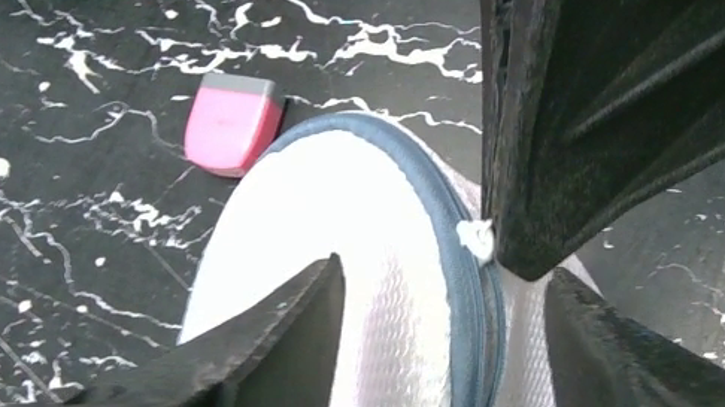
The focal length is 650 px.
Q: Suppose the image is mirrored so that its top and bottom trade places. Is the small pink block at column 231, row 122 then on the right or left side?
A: Left.
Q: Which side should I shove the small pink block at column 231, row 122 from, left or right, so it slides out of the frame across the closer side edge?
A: Right.
